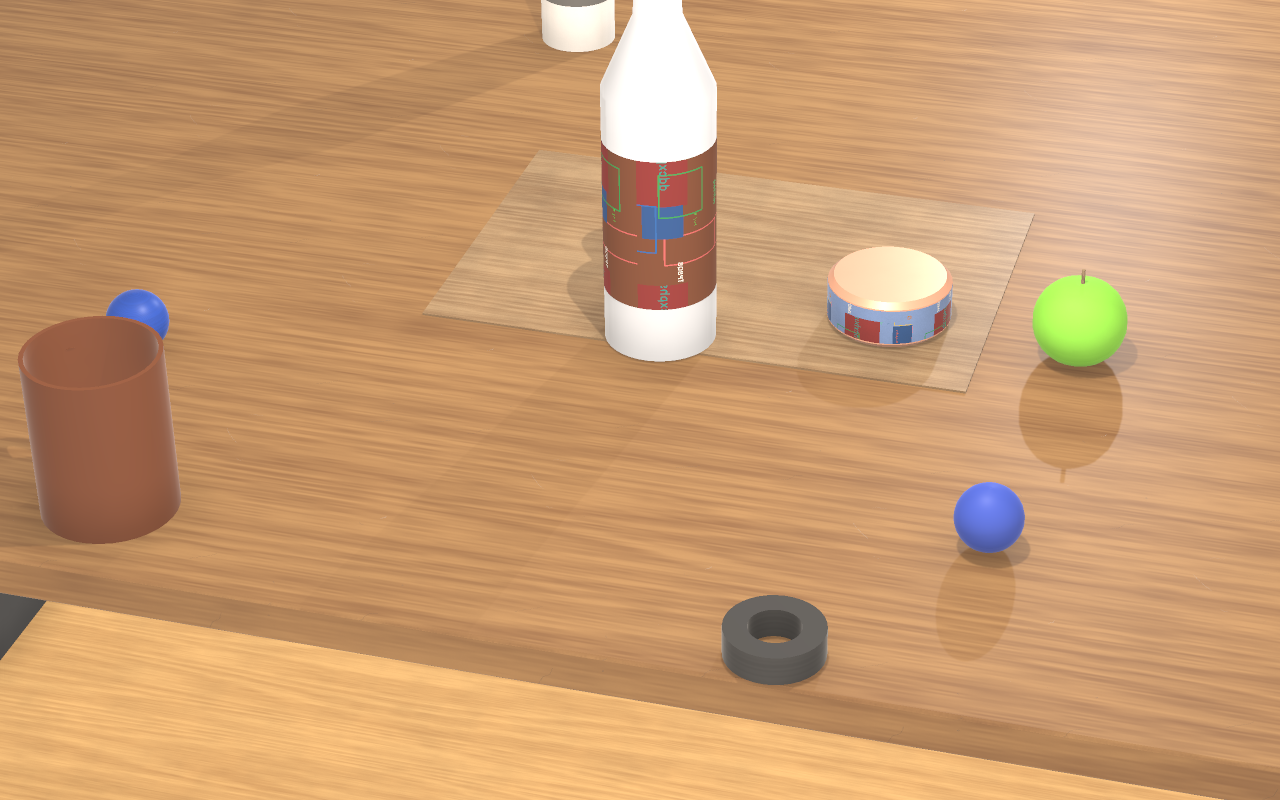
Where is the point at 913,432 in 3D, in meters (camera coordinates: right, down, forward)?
(0.177, 0.021, 1.866)

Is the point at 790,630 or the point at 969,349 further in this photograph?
the point at 969,349

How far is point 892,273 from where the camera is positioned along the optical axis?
1.968 metres

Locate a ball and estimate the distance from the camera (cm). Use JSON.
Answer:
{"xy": [989, 517], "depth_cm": 172.4}

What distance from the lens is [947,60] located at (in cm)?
233.5

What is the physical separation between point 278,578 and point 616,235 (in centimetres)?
34.0

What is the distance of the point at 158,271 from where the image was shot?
2.057m

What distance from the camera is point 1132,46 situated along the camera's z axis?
235.3 cm

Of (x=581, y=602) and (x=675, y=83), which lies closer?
(x=581, y=602)

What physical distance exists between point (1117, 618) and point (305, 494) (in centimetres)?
50.9

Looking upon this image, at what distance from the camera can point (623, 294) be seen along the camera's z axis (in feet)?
6.313

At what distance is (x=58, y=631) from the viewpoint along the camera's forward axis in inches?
118.76

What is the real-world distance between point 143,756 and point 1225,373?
132.2cm

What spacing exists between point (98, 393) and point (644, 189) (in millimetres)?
385

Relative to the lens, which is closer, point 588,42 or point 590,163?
point 590,163

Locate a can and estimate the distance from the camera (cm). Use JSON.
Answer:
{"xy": [889, 296], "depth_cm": 194.2}

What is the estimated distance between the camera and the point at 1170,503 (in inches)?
70.62

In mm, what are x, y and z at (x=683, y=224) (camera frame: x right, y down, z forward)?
(28, -115, 1890)

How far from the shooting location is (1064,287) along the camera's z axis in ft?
6.265
